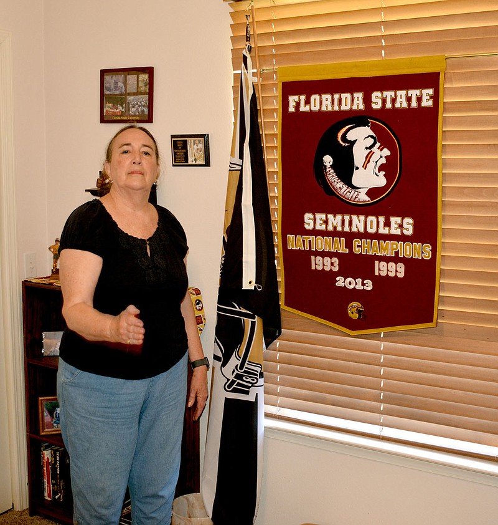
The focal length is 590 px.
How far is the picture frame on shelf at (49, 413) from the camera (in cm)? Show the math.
Opposite edges: (47, 396), (49, 435)
Actual size ≈ 16.9 cm
Size in the image = sqrt((49 - 47)^2 + (435 - 396)^2) = 39 px
Distance from the camera = focal length * actual size / size in the image = 590 * 16.9 / 39 = 255.7 cm
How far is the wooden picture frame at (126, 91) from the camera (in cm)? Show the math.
Opposite edges: (126, 67), (126, 123)
Actual size ≈ 23.0 cm
Size in the image = 123 - 67 = 56 px
Distance from the camera = focal length * actual size / size in the image = 590 * 23.0 / 56 = 242.3 cm
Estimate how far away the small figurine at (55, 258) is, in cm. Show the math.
Opposite edges: (55, 238), (54, 274)
Actual size ≈ 15.9 cm
Size in the image = sqrt((55 - 54)^2 + (274 - 238)^2) = 36 px
Distance from the camera = focal length * actual size / size in the image = 590 * 15.9 / 36 = 260.6 cm
